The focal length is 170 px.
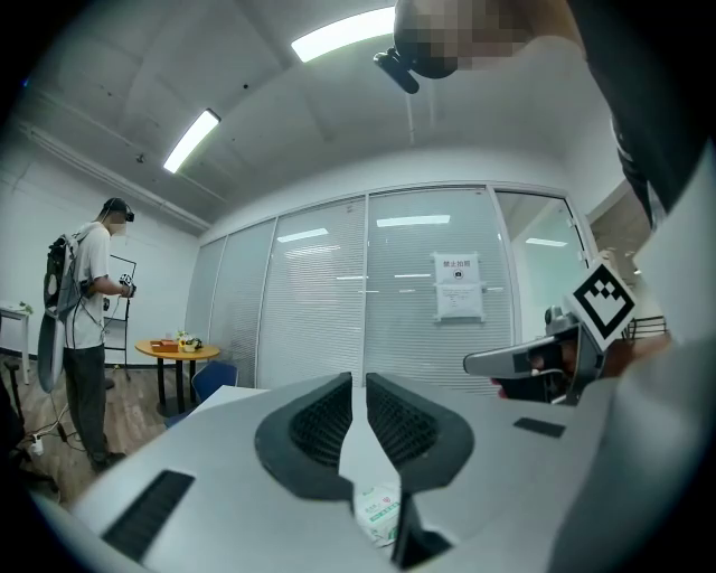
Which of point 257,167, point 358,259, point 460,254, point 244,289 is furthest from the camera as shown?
point 257,167

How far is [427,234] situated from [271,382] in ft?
6.593

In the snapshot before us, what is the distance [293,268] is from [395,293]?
40.59 inches

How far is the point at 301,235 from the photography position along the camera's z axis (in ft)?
5.536

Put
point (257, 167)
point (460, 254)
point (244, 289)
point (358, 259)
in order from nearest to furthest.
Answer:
point (460, 254) < point (358, 259) < point (244, 289) < point (257, 167)

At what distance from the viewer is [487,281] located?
3.468 feet

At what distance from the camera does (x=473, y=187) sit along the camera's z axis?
1208mm

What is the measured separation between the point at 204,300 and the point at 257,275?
1480 millimetres

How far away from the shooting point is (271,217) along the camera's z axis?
1921mm

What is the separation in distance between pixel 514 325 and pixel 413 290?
2.594 feet

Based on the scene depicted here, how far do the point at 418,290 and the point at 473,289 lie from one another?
0.402 metres

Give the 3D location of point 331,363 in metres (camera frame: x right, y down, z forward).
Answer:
(-0.218, 0.618, 1.310)

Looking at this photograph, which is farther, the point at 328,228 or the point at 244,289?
the point at 244,289

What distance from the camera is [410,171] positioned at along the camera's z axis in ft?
4.717

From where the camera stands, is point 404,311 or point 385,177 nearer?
point 404,311

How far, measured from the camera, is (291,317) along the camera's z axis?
152.6 cm

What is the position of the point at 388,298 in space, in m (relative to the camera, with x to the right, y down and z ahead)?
(0.231, 0.079, 1.268)

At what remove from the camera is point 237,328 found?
1.774 m

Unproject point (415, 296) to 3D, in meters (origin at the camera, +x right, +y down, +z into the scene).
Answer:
(0.422, 0.060, 1.206)

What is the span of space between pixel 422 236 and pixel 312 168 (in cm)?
173.4

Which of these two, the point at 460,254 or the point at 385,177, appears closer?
the point at 460,254

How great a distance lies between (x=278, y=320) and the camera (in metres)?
1.574

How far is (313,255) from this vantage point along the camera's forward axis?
5.169 ft
